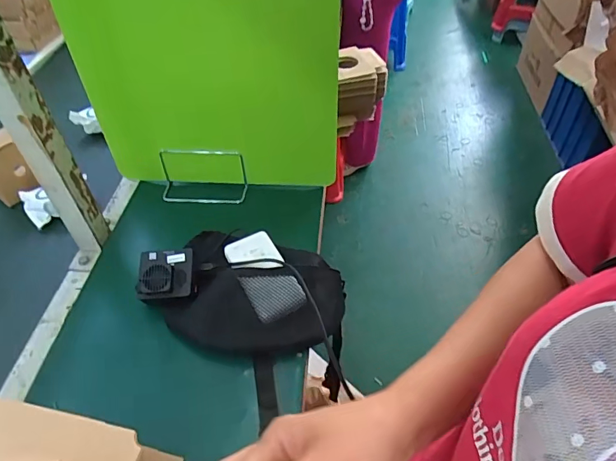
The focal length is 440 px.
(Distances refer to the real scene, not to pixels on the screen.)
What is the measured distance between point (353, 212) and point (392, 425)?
155.5cm

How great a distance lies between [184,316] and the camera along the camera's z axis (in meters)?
0.62

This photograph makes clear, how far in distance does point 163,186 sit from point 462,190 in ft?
4.57

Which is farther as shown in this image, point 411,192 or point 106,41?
point 411,192

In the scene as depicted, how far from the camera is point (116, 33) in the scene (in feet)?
1.68

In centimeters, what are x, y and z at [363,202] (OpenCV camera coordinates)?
(23.2, -11.9, 186.6)

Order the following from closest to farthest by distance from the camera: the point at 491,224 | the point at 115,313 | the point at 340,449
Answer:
the point at 340,449 < the point at 115,313 < the point at 491,224

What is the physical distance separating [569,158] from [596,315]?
1.99 meters

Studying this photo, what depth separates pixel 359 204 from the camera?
185.4cm

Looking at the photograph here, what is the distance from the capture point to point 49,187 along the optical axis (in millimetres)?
643

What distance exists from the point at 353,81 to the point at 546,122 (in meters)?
1.60

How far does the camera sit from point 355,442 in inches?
10.71

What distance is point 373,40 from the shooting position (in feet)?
4.70

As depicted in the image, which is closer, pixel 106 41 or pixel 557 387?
pixel 557 387

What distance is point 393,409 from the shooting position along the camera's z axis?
288 mm

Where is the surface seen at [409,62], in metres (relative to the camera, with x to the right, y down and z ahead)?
(0.558, -0.929, 2.453)

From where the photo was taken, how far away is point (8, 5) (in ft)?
4.31

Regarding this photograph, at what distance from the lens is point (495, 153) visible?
2055mm

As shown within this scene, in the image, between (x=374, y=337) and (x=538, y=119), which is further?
(x=538, y=119)

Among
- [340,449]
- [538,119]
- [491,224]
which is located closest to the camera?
[340,449]

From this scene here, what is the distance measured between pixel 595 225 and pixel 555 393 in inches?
5.45

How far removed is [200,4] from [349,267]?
1223 millimetres

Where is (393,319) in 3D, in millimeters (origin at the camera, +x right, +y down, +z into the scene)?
(287, 297, 1485)
